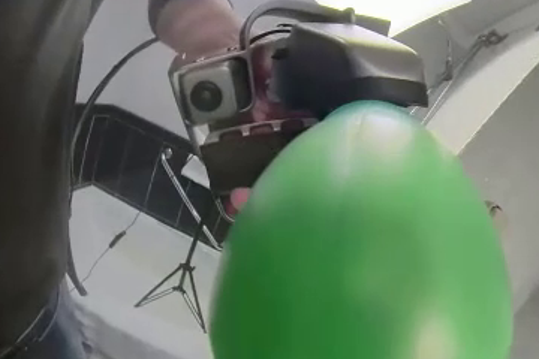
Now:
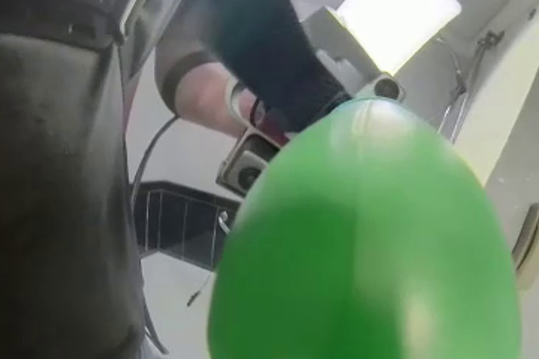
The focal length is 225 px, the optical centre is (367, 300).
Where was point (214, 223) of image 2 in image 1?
[156, 160]
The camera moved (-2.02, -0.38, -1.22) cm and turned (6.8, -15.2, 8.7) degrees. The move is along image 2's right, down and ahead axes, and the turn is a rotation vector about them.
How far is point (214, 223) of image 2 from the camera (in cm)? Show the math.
Match in image 1: (156, 160)
Lens distortion: too large to triangulate
Estimated depth ≈ 118.6 cm
